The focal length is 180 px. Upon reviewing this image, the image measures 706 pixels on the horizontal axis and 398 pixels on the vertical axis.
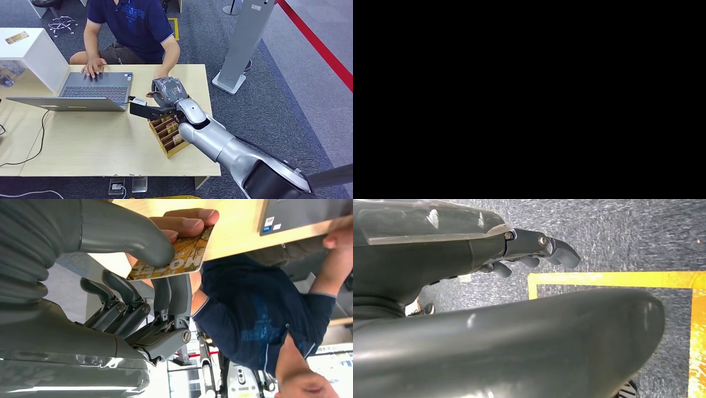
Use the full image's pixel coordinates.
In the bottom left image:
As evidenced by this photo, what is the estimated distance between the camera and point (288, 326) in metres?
0.56

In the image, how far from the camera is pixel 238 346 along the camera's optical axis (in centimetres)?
56.0

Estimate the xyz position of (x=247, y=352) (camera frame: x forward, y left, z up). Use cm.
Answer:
(55.9, -22.5, -16.1)

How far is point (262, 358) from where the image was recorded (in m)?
0.56

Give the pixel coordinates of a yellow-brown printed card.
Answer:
(179, 261)

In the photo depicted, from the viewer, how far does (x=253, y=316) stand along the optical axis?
22.35 inches

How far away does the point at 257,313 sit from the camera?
569 mm

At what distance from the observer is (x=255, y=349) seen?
555 millimetres

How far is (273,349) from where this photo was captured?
1.790 feet

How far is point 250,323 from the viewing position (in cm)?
56.2

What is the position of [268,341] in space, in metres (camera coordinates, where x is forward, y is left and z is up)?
(0.550, -0.285, -0.124)
